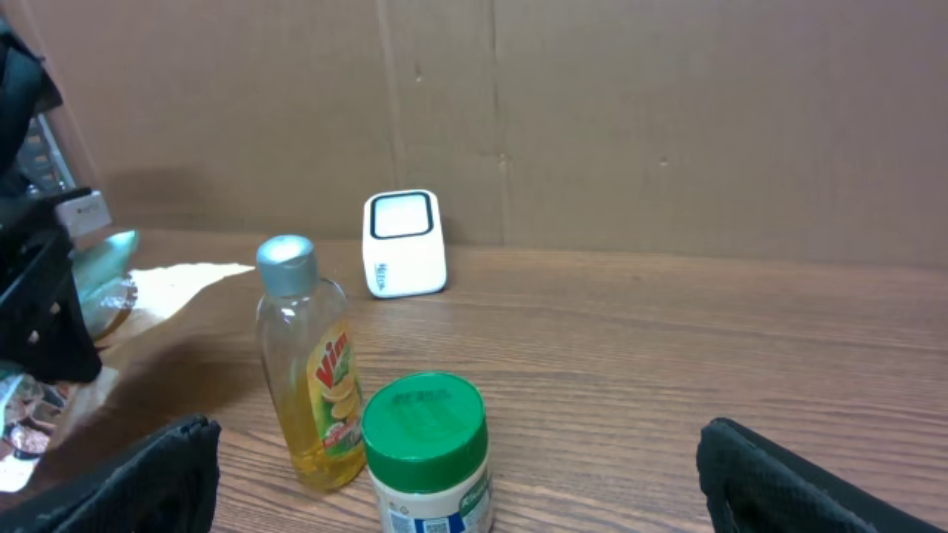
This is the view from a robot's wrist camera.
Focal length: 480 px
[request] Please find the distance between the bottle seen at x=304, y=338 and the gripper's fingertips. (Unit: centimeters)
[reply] 20.0cm
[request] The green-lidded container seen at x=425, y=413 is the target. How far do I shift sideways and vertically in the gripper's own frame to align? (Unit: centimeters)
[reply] 2.4cm left, 10.4cm down
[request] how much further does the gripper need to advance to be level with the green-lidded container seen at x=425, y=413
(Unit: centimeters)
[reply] 12.4cm
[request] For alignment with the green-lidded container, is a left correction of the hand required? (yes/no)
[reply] Yes
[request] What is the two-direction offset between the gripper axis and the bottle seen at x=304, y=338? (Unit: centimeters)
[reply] 9.4cm left, 8.0cm down
